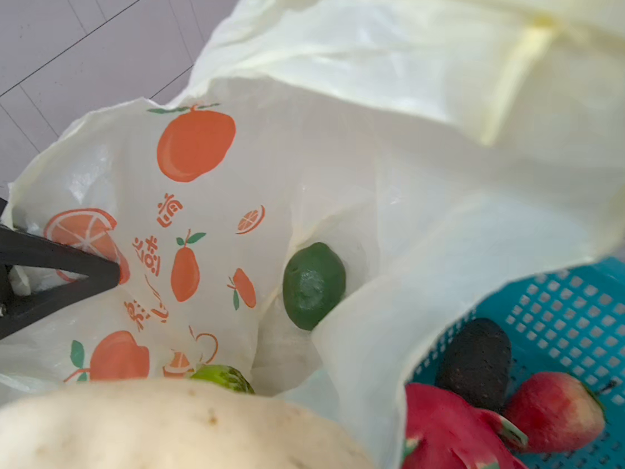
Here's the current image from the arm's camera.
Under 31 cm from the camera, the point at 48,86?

No

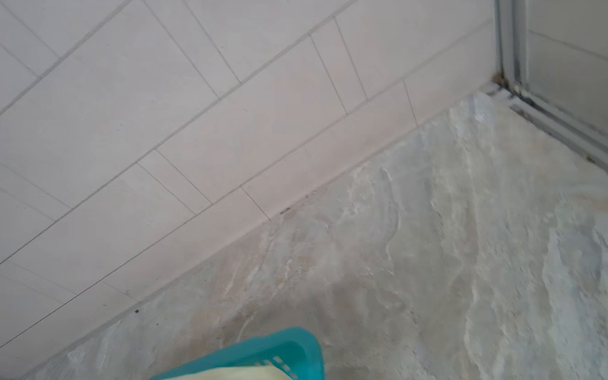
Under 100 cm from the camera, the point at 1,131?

Yes

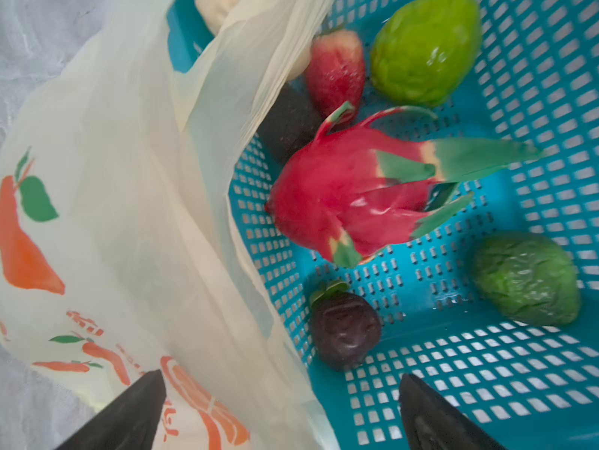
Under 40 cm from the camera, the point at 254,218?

Yes

